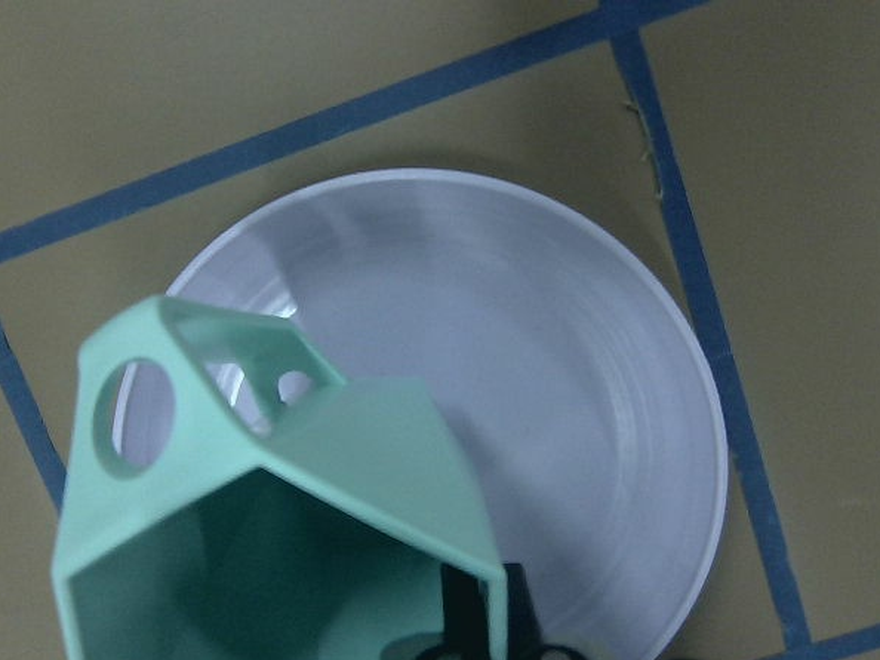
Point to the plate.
(x=545, y=358)
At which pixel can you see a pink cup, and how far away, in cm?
pink cup not found
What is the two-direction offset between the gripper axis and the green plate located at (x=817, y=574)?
not found
